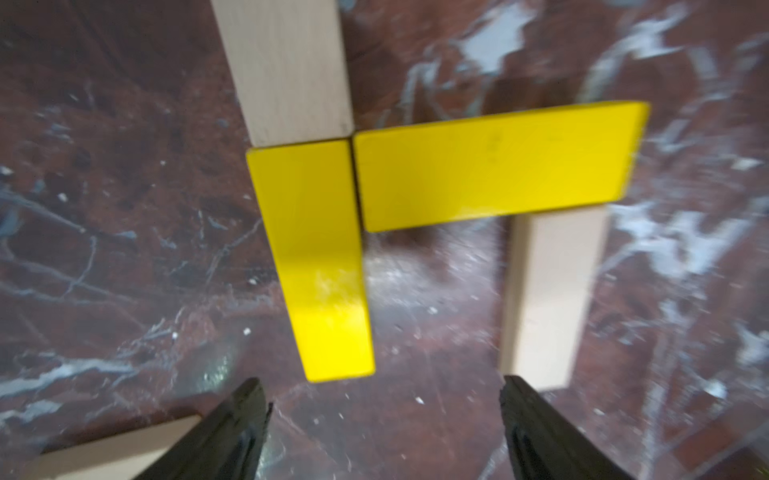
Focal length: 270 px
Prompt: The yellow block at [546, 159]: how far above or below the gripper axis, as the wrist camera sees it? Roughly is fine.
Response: up by 7 cm

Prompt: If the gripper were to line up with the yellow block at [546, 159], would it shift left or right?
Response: right

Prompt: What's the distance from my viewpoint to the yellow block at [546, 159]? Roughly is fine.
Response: 9 cm

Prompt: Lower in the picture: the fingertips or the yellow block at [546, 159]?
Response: the fingertips

